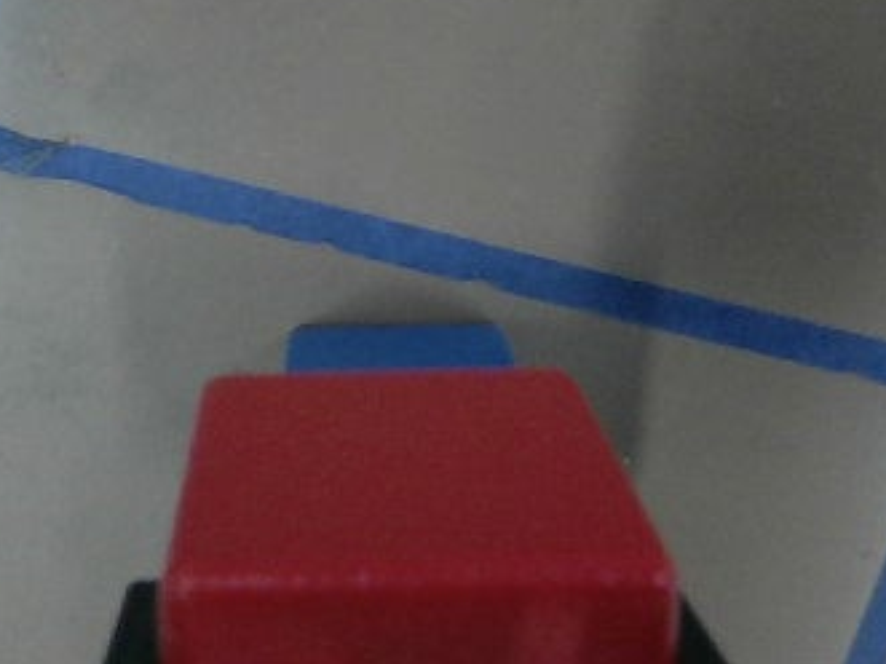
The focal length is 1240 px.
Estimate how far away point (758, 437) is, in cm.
28.6
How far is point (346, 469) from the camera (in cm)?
14.6
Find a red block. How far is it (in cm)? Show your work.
Pixel: (421, 609)
Edges: (161, 603), (675, 603)
Span in the image = 675 − 161 = 514 px
True span ≈ 5.3 cm
Depth = focal length × true span / span in the image = 1240 × 5.3 / 514 = 12.8 cm
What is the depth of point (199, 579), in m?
0.126
